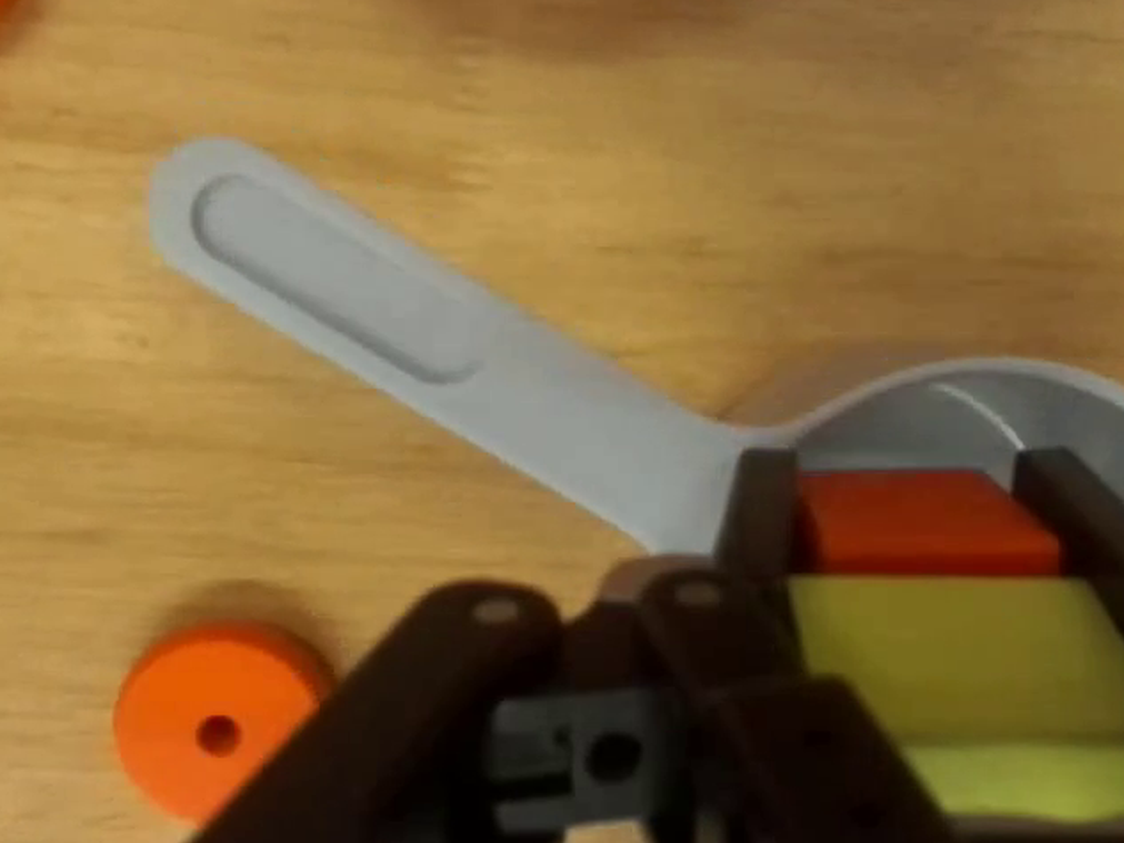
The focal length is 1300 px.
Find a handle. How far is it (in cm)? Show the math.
Pixel: (293, 256)
Opposite edges: (406, 405), (477, 284)
Span in the image = sqrt((477 - 406)**2 + (405 - 284)**2) = 140 px
Physical span ~ 1.8 cm
Distance from the camera = focal length * physical span / span in the image = 1300 * 1.8 / 140 = 16.7 cm
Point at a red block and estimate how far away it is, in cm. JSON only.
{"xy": [885, 522], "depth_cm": 16.0}
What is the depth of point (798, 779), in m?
0.092
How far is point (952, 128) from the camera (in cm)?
22.7
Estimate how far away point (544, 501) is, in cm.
23.4
